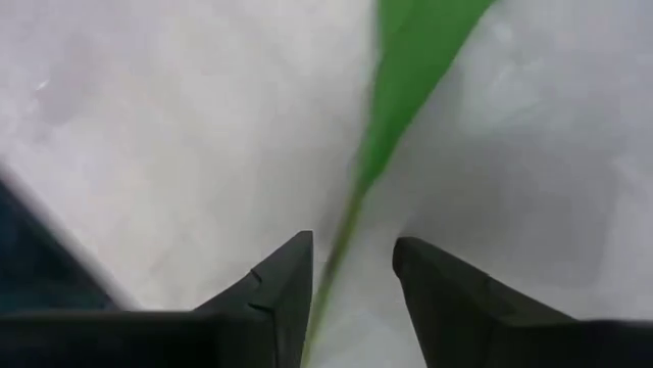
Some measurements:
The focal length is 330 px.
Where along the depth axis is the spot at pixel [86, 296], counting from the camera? Maybe 5.5 in.
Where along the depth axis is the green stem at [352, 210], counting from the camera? Maybe 4.3 in.
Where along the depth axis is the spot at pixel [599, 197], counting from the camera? Maybe 3.7 in.
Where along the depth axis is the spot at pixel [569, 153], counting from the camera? Maybe 3.6 in.
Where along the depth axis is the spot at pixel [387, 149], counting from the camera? Maybe 4.0 in.
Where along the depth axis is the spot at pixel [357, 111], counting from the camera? Maybe 4.0 in.
